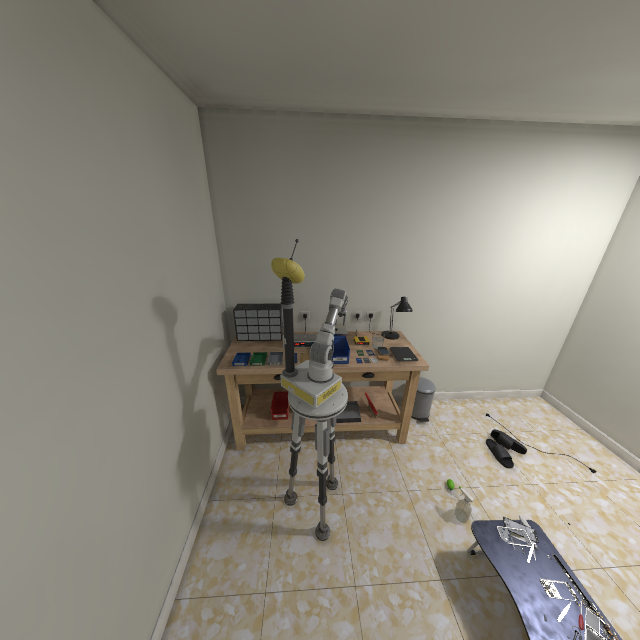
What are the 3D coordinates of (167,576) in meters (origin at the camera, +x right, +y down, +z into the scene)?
(-0.799, 1.343, 1.288)

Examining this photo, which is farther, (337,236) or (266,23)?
(337,236)

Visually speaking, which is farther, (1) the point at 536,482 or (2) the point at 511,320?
(2) the point at 511,320

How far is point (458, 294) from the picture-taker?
7.715 feet

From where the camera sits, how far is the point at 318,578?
141.4 cm

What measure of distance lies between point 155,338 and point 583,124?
3.288 m

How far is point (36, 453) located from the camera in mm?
668

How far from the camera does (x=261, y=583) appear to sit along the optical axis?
139.1 cm

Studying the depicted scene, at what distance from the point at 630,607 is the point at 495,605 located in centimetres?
72.9

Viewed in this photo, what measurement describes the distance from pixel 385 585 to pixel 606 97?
3135 millimetres

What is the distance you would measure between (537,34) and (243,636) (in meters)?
2.984

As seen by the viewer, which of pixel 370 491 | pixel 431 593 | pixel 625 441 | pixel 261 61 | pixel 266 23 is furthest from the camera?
pixel 625 441

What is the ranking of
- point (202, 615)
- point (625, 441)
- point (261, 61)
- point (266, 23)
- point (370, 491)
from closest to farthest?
point (266, 23), point (261, 61), point (202, 615), point (370, 491), point (625, 441)

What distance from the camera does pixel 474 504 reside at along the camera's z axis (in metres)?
1.794

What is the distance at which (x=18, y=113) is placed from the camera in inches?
24.89

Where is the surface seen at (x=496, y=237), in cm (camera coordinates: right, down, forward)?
(155.2, -72.5, 216.3)

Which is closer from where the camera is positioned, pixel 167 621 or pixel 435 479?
pixel 167 621

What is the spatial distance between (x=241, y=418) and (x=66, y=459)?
4.587 ft

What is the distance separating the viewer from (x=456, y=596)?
1356mm

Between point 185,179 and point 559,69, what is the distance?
2.060m

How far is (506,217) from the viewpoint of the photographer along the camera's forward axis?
210.2cm

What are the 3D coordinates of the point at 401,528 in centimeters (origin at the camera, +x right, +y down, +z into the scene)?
(54.6, 139.7, 164.8)

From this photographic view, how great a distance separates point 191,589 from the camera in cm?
136.5
